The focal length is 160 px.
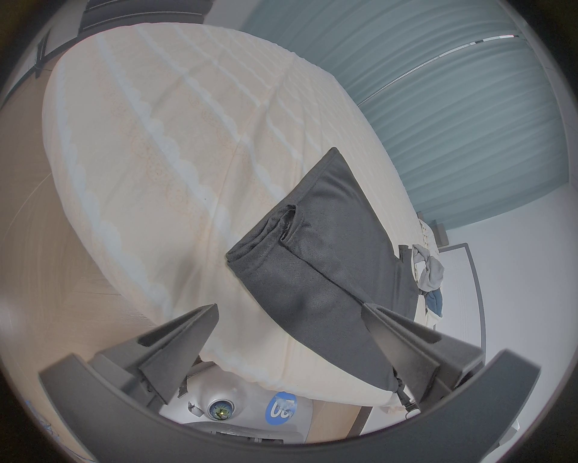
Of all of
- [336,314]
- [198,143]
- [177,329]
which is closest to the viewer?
[177,329]

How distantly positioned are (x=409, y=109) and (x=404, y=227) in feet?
3.972

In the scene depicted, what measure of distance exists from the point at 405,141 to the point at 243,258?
1.728m

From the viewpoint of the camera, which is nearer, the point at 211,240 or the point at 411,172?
the point at 211,240

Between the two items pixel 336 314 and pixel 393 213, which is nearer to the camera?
pixel 336 314

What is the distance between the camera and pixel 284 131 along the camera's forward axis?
0.688 ft

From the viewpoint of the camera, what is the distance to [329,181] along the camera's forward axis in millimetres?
240

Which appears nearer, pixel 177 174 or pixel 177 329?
pixel 177 329

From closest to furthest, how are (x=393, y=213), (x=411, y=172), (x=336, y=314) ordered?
(x=336, y=314), (x=393, y=213), (x=411, y=172)

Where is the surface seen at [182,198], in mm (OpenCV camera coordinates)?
(-81, -25, 105)

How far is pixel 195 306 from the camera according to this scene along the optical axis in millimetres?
95

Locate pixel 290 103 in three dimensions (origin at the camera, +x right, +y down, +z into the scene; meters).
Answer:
(0.006, -0.248, 0.252)

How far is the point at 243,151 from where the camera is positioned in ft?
0.496

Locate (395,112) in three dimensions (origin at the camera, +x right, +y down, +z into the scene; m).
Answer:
(0.958, -1.049, 0.997)

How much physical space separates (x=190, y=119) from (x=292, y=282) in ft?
0.627

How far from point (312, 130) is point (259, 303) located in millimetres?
306

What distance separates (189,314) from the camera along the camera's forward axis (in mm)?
69

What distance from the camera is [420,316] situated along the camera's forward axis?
551mm

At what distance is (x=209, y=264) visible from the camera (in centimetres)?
10.8

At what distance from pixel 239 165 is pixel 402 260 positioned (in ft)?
1.684

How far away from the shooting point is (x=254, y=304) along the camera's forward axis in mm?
121

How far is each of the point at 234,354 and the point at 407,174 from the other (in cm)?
186.7

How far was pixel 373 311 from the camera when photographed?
3.02 inches
